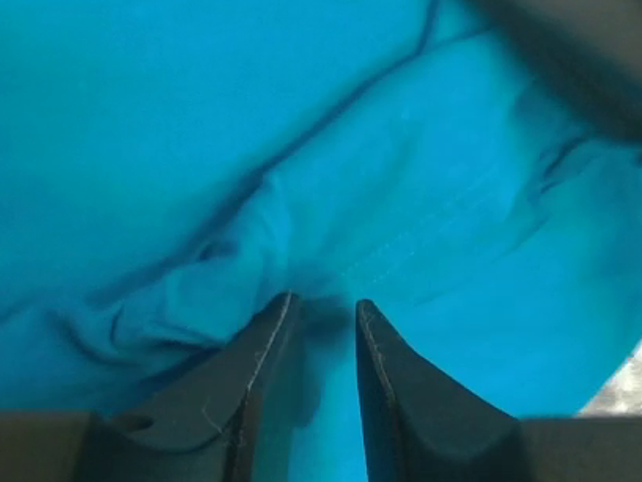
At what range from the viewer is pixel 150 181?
0.121 metres

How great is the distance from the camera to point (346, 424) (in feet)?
0.539

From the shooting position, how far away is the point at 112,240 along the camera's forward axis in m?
0.118

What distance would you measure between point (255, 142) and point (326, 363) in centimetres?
5.9

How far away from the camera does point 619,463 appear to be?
0.104 ft

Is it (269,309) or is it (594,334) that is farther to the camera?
(594,334)

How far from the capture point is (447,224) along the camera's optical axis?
0.583 feet

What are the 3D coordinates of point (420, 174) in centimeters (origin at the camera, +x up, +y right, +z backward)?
(1.8, 2.7, -16.5)

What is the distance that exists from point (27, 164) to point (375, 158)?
8.0 cm

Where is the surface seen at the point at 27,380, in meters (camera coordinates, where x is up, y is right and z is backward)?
(-0.025, -0.052, -0.110)

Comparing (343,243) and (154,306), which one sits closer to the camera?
(154,306)

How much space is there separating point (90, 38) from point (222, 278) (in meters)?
0.052

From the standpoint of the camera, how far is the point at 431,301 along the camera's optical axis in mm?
183

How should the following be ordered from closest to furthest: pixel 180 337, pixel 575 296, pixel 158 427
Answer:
pixel 158 427 → pixel 180 337 → pixel 575 296

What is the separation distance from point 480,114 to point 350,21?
5.0 centimetres

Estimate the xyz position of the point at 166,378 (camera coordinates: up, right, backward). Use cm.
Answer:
(-2.8, -3.2, -12.8)

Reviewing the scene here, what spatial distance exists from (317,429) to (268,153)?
0.071 meters

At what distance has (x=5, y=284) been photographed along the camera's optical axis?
0.107 m

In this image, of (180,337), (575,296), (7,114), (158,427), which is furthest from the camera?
(575,296)

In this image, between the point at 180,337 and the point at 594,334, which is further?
the point at 594,334

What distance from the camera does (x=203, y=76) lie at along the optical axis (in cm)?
12.6

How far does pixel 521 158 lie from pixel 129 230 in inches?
5.10

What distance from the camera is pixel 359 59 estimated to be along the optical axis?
0.152 metres
